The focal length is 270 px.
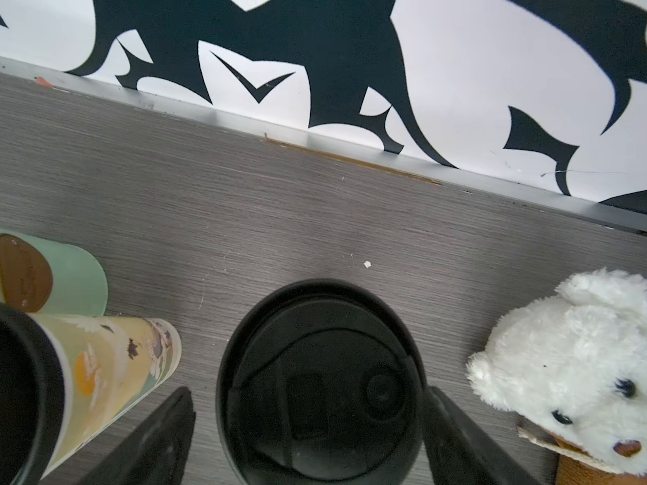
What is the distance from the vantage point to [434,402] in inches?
3.50

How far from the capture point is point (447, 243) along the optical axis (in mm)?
321

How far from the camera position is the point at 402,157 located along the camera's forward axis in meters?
0.345

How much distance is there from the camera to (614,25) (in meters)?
0.186

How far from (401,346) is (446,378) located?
0.746 ft

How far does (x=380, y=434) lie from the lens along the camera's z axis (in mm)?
94

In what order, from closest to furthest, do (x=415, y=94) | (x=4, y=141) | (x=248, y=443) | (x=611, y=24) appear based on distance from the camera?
(x=248, y=443) < (x=611, y=24) < (x=415, y=94) < (x=4, y=141)

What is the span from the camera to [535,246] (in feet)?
1.086

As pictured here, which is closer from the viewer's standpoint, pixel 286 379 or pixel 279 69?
pixel 286 379

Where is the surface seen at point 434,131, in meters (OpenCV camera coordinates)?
(0.119, -0.112, 0.300)

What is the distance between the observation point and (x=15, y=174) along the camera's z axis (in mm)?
288

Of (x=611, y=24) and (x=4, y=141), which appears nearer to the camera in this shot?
(x=611, y=24)

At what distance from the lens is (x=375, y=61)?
240mm

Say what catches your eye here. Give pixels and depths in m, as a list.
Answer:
- black dome lid (320, 382): 0.094 m

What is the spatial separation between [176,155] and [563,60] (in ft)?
1.202

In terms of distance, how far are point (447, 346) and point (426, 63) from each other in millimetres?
254

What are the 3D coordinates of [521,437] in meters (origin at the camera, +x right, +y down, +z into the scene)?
(0.198, 0.183, 0.280)

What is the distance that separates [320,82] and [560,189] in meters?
0.313
